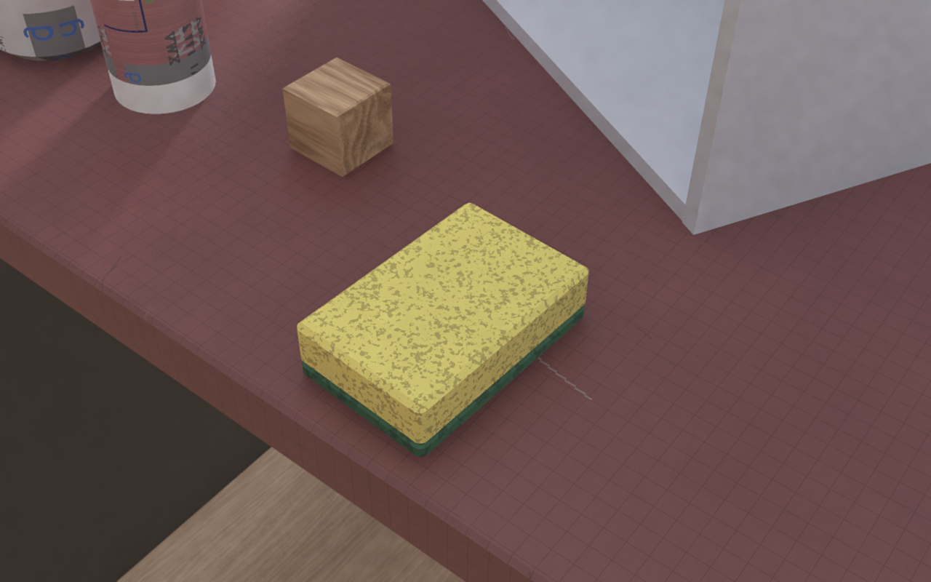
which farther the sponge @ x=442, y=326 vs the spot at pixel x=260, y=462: The spot at pixel x=260, y=462
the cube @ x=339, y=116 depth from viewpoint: 436 millimeters
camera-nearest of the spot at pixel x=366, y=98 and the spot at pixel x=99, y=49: The spot at pixel x=366, y=98
